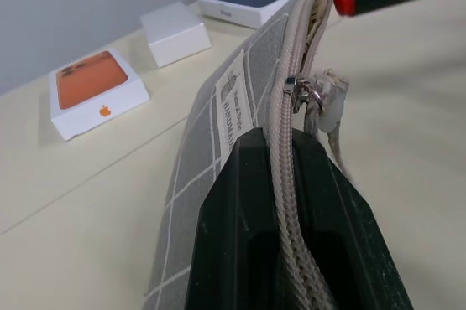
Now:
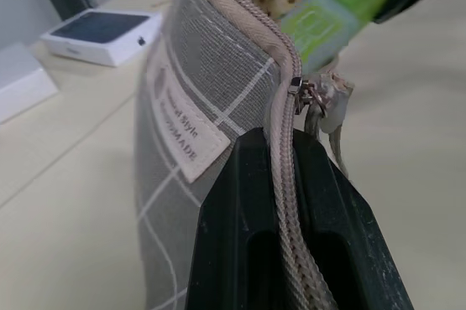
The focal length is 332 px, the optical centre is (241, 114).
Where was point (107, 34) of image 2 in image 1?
[259, 0]
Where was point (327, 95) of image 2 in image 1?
moved
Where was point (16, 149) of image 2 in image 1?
[176, 87]
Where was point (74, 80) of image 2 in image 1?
[224, 38]
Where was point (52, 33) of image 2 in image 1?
out of view
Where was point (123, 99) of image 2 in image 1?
hidden
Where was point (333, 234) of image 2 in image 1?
on the gripper
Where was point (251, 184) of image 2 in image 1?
on the gripper
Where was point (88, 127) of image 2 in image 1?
hidden
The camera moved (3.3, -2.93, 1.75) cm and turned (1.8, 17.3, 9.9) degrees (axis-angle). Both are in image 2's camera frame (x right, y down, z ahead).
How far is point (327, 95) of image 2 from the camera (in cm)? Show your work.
In image 1: it moved, so can't triangulate
Depth by eye ≈ 9.4 cm
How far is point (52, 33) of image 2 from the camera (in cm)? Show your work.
In image 1: out of view, so can't triangulate
Depth by eye ≈ 45.6 cm
